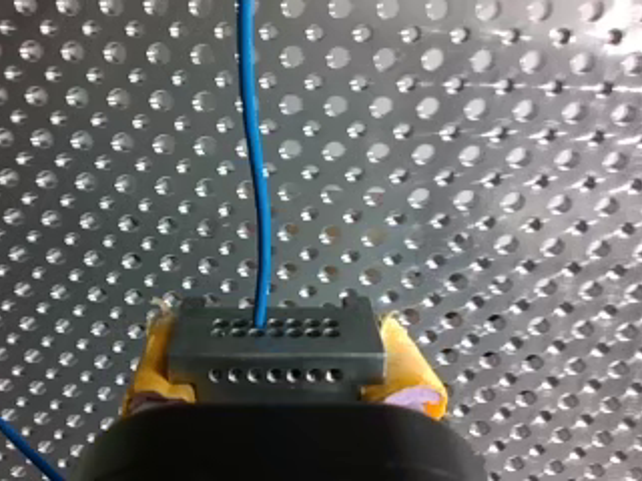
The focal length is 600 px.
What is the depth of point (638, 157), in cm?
26.0
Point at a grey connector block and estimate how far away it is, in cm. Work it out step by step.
Pixel: (307, 359)
Opposite edges: (169, 349), (382, 349)
Size in the image = 382 − 169 = 213 px
Actual size ≈ 4.1 cm
Distance = focal length × actual size / size in the image = 600 × 4.1 / 213 = 11.5 cm
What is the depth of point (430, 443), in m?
0.08
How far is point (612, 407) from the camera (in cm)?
30.2
